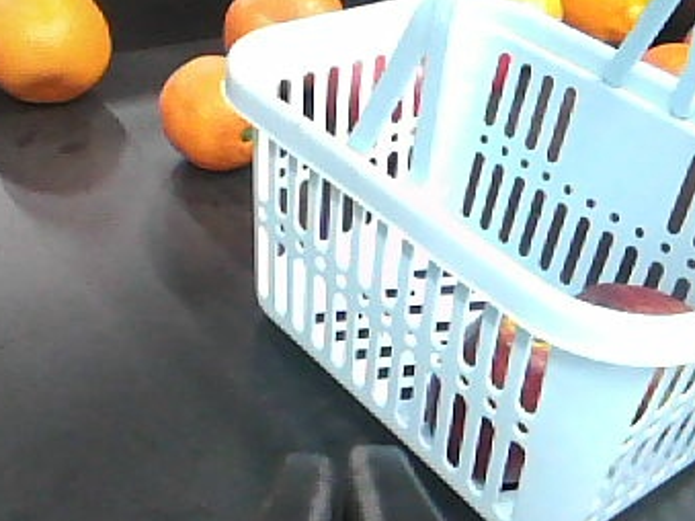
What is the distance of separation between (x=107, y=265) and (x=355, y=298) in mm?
187

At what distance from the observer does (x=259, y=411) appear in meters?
0.510

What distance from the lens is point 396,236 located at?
0.437m

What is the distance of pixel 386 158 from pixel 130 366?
19.3 cm

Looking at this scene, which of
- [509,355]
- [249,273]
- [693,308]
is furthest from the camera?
[249,273]

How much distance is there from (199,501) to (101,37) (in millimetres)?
388

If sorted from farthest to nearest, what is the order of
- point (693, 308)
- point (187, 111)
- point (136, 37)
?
1. point (136, 37)
2. point (187, 111)
3. point (693, 308)

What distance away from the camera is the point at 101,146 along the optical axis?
705 mm

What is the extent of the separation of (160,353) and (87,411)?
54 millimetres

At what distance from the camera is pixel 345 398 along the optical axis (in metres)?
0.522

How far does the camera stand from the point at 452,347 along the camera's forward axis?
1.418 feet

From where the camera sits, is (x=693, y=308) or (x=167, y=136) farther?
(x=167, y=136)

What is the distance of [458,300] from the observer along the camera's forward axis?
0.412 m

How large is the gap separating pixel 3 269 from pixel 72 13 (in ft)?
0.688

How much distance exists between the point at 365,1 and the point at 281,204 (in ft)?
1.570

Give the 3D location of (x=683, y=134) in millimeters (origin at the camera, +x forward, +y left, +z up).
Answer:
(509, -165, 62)

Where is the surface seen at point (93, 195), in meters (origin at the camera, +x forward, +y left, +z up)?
(0.654, 0.163, 0.041)

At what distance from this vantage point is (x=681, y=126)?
50.9cm

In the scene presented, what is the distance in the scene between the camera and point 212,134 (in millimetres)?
654

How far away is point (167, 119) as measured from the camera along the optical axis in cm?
66.9

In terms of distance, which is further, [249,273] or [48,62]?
[48,62]

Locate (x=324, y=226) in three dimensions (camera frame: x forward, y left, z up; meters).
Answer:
(0.508, 0.012, 0.017)

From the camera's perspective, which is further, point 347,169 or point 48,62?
point 48,62
